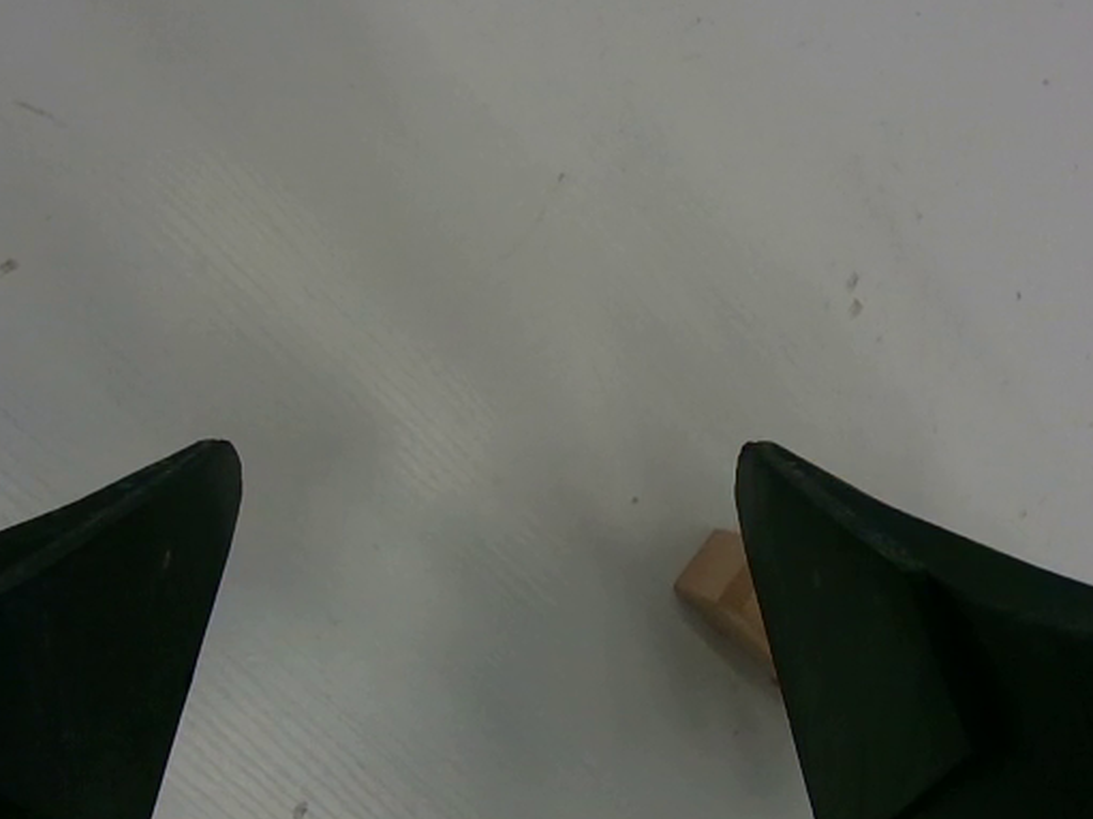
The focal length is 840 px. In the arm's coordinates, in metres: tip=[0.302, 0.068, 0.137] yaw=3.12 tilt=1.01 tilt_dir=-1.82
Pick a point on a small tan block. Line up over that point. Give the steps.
Small tan block: at (711, 576)
Going straight down, the gripper lands at: (356, 487)
Offset right in the image ≈ 0.126 m
Offset up in the image ≈ -0.032 m
Image right, in the arm's axes = (cos(yaw), sin(yaw)) = (cos(3.12), sin(3.12)) = (-1.000, 0.022)
Image up, in the arm's axes = (-sin(yaw), cos(yaw)) = (-0.022, -1.000)
Move = offset right × image right + offset up × image up = 0.126 × (-1.000, 0.022) + (-0.032) × (-0.022, -1.000) = (-0.125, 0.035) m
New position = tip + move = (0.302, 0.068) + (-0.125, 0.035) = (0.177, 0.103) m
Length of the move = √((-0.125)² + 0.035²) = 0.130 m
Lined up before moving (within 0.02 m)? 0.130 ≥ 0.02, so no
